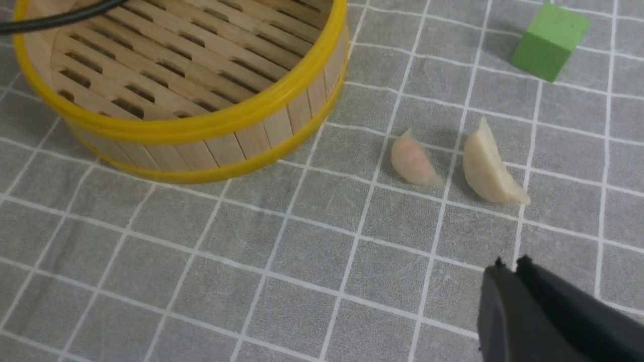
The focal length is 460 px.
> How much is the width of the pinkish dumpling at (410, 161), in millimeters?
Roughly 21 mm.
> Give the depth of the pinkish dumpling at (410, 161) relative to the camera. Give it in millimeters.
302 mm or so.
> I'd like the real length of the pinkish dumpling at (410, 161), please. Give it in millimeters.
Roughly 37 mm at its longest.
